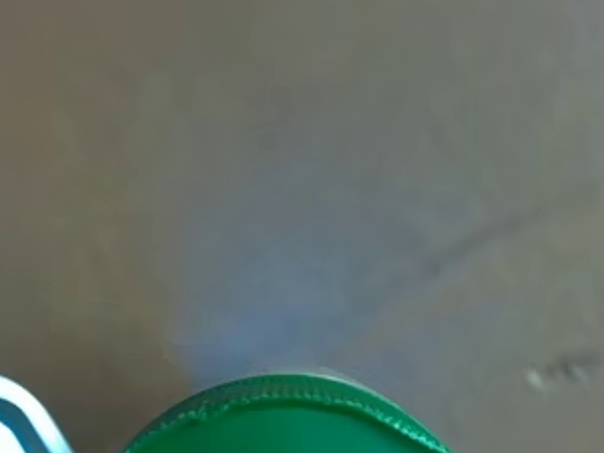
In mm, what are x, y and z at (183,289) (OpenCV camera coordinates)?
(-41, 22, 228)

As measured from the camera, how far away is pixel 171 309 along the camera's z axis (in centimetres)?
23.0

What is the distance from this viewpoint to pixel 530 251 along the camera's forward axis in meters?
0.188

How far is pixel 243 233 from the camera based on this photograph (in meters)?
0.218

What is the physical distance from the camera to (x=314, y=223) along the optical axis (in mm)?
209

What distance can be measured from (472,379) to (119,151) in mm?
141

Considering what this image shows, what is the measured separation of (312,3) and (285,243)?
0.244 ft

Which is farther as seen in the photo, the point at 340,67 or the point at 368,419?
the point at 340,67

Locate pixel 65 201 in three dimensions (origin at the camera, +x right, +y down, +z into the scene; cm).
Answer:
(-8.7, -0.9, 24.0)

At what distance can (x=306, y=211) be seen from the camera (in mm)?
209

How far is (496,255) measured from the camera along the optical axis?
0.626 feet

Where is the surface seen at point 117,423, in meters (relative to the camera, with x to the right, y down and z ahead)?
(-0.070, 0.075, 0.243)

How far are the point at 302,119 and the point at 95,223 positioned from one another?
8.7 cm

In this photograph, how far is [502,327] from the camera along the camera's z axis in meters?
0.193

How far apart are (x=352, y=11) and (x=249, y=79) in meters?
0.038

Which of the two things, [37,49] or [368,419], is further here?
[37,49]

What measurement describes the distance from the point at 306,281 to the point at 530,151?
79 mm

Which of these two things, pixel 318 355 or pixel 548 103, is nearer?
pixel 548 103

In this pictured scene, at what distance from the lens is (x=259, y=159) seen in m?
0.213

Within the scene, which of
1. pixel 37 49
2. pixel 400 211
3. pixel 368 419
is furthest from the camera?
pixel 37 49

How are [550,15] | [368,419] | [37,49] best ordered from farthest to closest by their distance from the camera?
1. [37,49]
2. [550,15]
3. [368,419]

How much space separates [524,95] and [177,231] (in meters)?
0.119

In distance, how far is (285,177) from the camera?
0.210 meters
